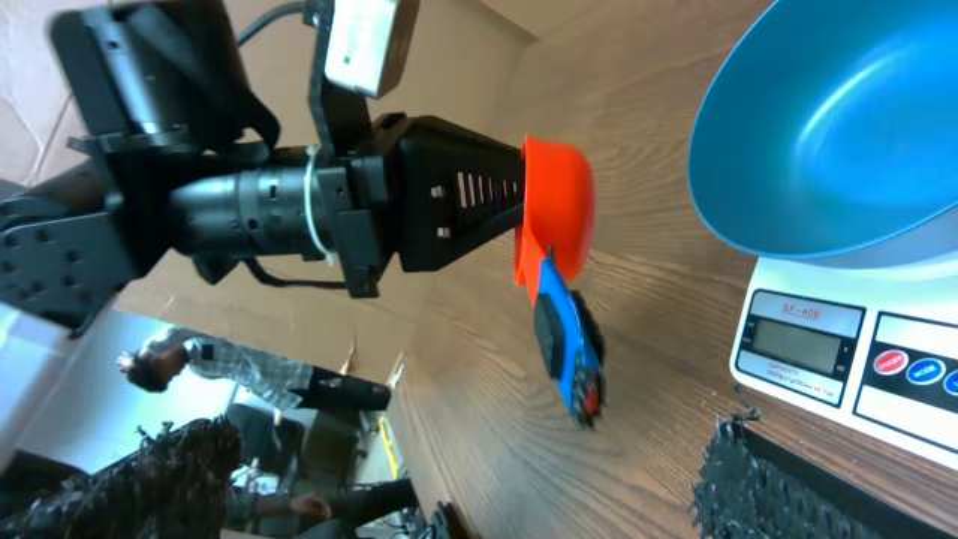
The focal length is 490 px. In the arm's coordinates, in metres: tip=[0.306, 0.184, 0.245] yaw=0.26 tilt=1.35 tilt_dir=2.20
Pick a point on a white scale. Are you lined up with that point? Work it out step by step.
White scale: pixel (846, 337)
Where the gripper would land if lowered straight down: below the image
Error right in the image ≈ -0.003 m
Error up in the image ≈ 0.109 m
Image right, in the arm's axes = (cos(yaw), sin(yaw)) = (cos(0.26), sin(0.26)) = (0.966, 0.257)
Image up, in the arm's axes = (-sin(yaw), cos(yaw)) = (-0.257, 0.966)
Move = error right × image right + error up × image up = -0.003 × (0.966, 0.257) + 0.109 × (-0.257, 0.966) = (-0.031, 0.105) m
Target = tip + move = (0.306, 0.184) + (-0.031, 0.105) = (0.275, 0.289) m
Length of the move = √((-0.031)² + 0.105²) = 0.109 m
Lined up (within 0.02 m)? 0.109 ≥ 0.02, so no
